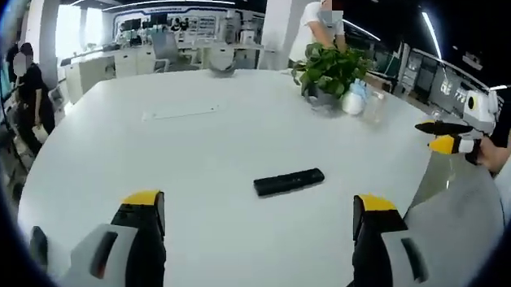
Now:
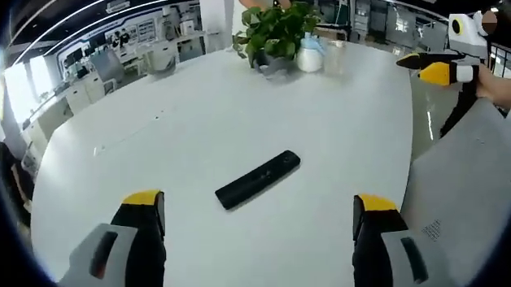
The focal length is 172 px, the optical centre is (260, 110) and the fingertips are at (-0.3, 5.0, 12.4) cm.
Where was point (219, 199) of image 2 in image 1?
[255, 187]
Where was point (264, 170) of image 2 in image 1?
[296, 176]
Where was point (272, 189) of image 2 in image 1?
[299, 192]
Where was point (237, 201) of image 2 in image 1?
[270, 191]
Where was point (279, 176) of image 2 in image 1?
[306, 183]
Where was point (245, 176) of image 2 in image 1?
[279, 177]
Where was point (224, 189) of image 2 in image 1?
[262, 180]
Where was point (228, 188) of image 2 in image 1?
[265, 180]
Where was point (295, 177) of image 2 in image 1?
[318, 189]
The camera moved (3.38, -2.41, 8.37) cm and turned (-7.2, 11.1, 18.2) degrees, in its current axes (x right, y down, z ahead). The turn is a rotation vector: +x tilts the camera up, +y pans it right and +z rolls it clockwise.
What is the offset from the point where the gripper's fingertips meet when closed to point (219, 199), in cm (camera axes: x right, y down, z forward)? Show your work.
Same point in image 1: (255, 187)
Lens distortion: too large to triangulate
Depth by eye ≈ 22.8 cm
Right of the camera ≈ -6.2 cm
Down from the camera ≈ 13.3 cm
From the fingertips = (right, down, depth) − fingertips = (-6.2, 13.3, 22.8) − (-0.3, 5.0, 12.4) = (-5.9, 8.3, 10.4) cm
Between the fingers? no
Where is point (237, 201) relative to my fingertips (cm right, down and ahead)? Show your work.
Same point in image 1: (270, 191)
Lens distortion: large, but it mostly cancels out here
Corrected for the turn = (270, 191) rotated by (7.2, -11.1, -18.2) degrees = (258, 164)
Shift in y = 164 − 201 = -37 px
Pixels from centre = 164 − 110 = 54 px
Depth = (focal length × move down − pixels from centre × move ahead) / shift = (172 × (-2.41) − 54 × 8.37) / (-37) = (-414.52 − 451.98) / (-37) = -866.5 / (-37) = 23.4 cm
Right of the camera ≈ -3.6 cm
Down from the camera ≈ 13.7 cm
From the fingertips = (right, down, depth) − fingertips = (-3.6, 13.7, 23.4) − (-0.3, 5.0, 12.4) = (-3.3, 8.7, 11.0) cm
Between the fingers? no
